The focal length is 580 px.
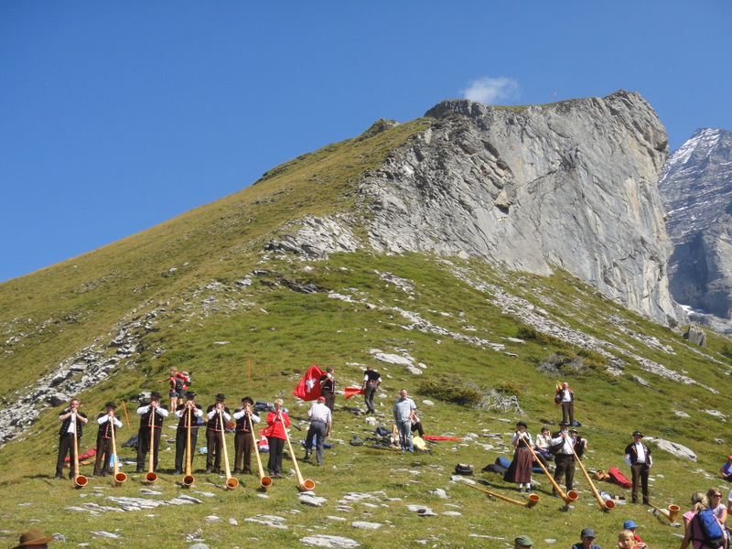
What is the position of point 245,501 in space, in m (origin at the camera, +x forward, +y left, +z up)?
(14.73, 3.06, -5.78)

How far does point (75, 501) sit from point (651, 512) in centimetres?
1610

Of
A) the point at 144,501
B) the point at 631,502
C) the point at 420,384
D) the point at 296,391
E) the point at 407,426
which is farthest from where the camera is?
the point at 420,384

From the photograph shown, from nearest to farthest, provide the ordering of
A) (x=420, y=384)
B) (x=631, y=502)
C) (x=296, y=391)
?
(x=631, y=502) < (x=296, y=391) < (x=420, y=384)

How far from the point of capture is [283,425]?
17953 millimetres

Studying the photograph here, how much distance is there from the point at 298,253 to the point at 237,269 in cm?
724

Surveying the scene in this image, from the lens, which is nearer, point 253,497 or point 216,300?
point 253,497

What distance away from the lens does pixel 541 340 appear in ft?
157

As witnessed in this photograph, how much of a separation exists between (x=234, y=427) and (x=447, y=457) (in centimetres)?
786

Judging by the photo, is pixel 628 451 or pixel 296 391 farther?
pixel 296 391

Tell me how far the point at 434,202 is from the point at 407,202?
4.33 m

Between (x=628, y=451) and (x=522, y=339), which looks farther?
(x=522, y=339)

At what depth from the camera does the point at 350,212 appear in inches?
2766

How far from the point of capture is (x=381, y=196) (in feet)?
246

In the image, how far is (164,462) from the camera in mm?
19000

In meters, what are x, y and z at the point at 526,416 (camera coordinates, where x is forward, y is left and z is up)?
(30.84, -8.55, -7.58)

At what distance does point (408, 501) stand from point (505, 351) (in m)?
30.0

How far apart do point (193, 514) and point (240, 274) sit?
1515 inches

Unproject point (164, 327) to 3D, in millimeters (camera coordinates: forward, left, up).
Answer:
(41031, 14298, -3728)

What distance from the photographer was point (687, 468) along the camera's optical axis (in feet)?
82.0

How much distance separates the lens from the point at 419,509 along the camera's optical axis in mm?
14680

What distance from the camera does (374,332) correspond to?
135ft

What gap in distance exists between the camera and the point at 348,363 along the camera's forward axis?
33.4 metres
